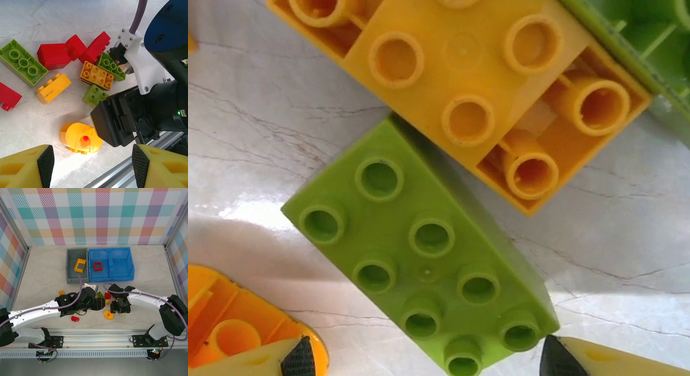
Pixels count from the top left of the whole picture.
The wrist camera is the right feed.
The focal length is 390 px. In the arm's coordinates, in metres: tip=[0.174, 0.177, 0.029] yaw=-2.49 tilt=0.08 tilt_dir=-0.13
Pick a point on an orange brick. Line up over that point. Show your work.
Orange brick: pixel (463, 74)
Spot straight below the gripper: (426, 349)
Gap right in the image ≈ 0.007 m
Gap up in the image ≈ 0.064 m
Image right, in the arm's axes = (cos(yaw), sin(yaw)) = (cos(-2.49), sin(-2.49)) = (-0.795, -0.606)
Image up, in the arm's axes = (-sin(yaw), cos(yaw)) = (0.606, -0.795)
Move = gap right · image right + gap up · image up = 0.007 · (-0.795, -0.606) + 0.064 · (0.606, -0.795) = (0.033, -0.055) m
New position = tip + move = (0.174, 0.177) + (0.033, -0.055) = (0.207, 0.122) m
Length of the move = √(0.033² + (-0.055)²) = 0.064 m
Lined up already (within 0.02 m)? 0.064 ≥ 0.02, so no
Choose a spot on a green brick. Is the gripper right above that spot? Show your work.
Green brick: pixel (425, 270)
Spot straight below the gripper: (426, 349)
Gap right in the image ≈ 0.000 m
Gap up in the image ≈ 0.023 m
Image right, in the arm's axes = (cos(yaw), sin(yaw)) = (cos(-2.49), sin(-2.49)) = (-0.795, -0.606)
Image up, in the arm's axes = (-sin(yaw), cos(yaw)) = (0.606, -0.795)
Move = gap right · image right + gap up · image up = 0.000 · (-0.795, -0.606) + 0.023 · (0.606, -0.795) = (0.014, -0.018) m
New position = tip + move = (0.174, 0.177) + (0.014, -0.018) = (0.188, 0.159) m
Length of the move = √(0.014² + (-0.018)²) = 0.023 m
Lined up (within 0.02 m)? 0.023 ≥ 0.02, so no
